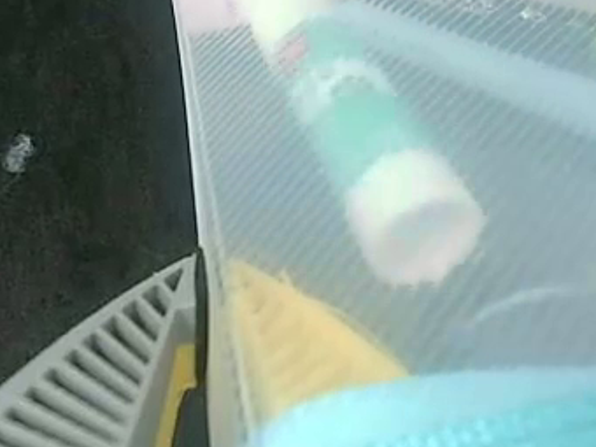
Verify: point column 179, row 234 has smaller depth from the camera than the pouch located at column 570, row 216.
1. No 2. Yes
-> 1
Find the real distance, not the image one, between the pouch located at column 570, row 216 and point column 174, row 188.
1. 6.6 centimetres 2. 3.7 centimetres 3. 11.5 centimetres 4. 2.1 centimetres
-> 3
Straight-line distance, point column 158, row 139 to point column 88, row 76?
1. 2.7 centimetres 2. 4.7 centimetres 3. 1.6 centimetres
-> 1
Point column 158, row 139 — depth?
1. 42.4 centimetres 2. 23.7 centimetres
-> 2
Depth of point column 7, row 212 from the viewer?
1. 43.8 centimetres 2. 23.8 centimetres
-> 2
